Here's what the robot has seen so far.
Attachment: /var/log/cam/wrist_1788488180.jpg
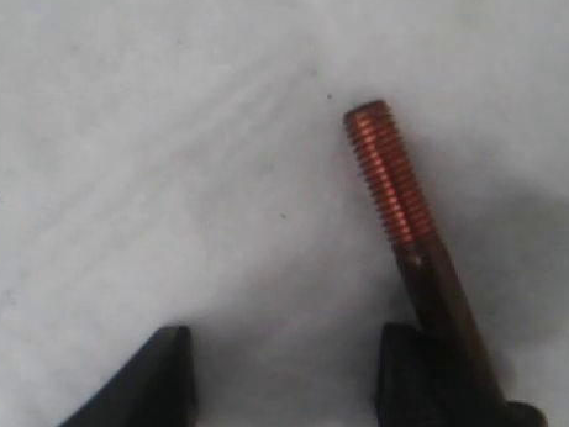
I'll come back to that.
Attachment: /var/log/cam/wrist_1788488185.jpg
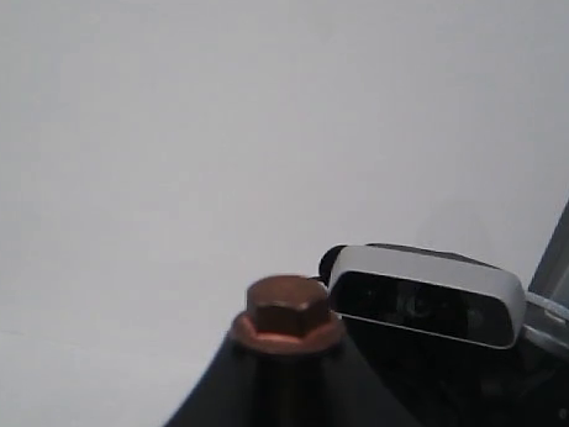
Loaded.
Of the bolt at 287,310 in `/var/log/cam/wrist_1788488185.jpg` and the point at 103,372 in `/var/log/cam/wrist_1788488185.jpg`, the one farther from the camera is the point at 103,372 in `/var/log/cam/wrist_1788488185.jpg`.
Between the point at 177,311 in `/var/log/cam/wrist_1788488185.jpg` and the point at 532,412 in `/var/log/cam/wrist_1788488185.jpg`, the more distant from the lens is the point at 177,311 in `/var/log/cam/wrist_1788488185.jpg`.
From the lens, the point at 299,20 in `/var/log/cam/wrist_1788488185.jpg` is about 67cm away.
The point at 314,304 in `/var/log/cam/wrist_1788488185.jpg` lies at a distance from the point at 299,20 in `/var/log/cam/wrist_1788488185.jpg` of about 61cm.
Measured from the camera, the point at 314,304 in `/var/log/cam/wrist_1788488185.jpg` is 10cm away.
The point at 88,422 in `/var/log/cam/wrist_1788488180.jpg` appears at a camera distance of 8cm.
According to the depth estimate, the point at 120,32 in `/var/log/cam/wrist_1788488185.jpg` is 69cm from the camera.
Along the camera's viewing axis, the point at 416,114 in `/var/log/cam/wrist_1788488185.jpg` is 67cm out.
